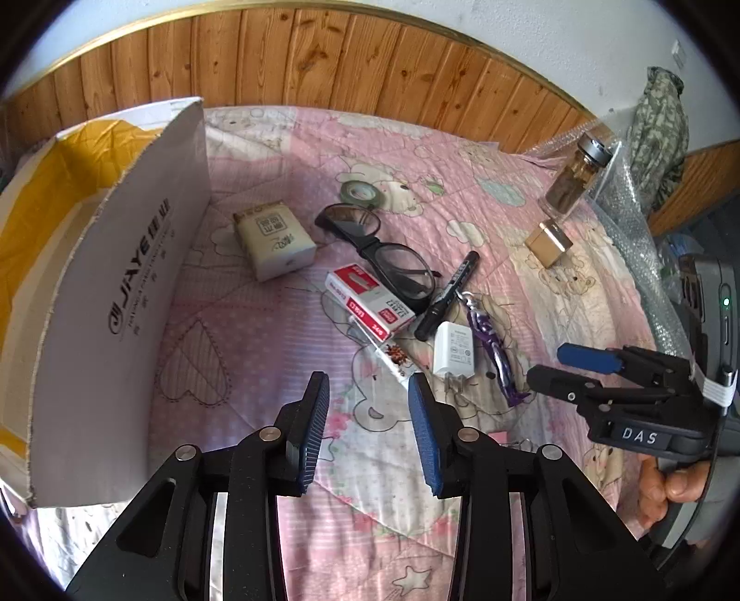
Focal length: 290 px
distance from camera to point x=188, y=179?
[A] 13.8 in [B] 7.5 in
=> B
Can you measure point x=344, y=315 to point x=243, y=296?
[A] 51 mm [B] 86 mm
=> B
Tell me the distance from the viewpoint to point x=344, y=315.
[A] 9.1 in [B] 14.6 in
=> A
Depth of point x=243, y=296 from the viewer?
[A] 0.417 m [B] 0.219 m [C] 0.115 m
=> B
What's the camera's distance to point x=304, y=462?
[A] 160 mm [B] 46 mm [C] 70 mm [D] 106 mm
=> C
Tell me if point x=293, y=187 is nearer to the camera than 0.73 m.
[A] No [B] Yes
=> B
